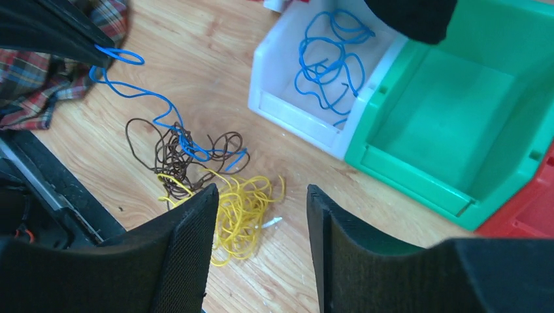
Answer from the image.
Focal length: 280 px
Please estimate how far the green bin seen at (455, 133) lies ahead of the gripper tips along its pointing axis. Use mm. approx. 116 millimetres
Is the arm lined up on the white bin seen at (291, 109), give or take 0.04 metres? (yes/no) no
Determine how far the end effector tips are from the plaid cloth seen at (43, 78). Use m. approx. 0.435 metres
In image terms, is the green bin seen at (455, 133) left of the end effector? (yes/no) no
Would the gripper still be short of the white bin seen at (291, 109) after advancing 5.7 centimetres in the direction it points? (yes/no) yes
